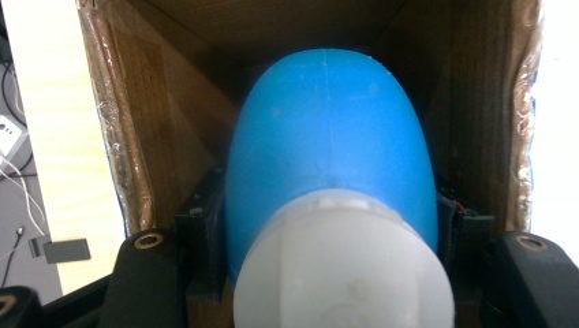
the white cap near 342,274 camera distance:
5.1 centimetres
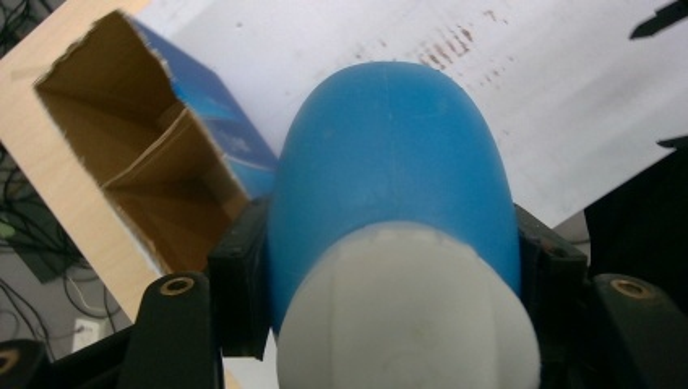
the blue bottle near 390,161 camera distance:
6.9 centimetres
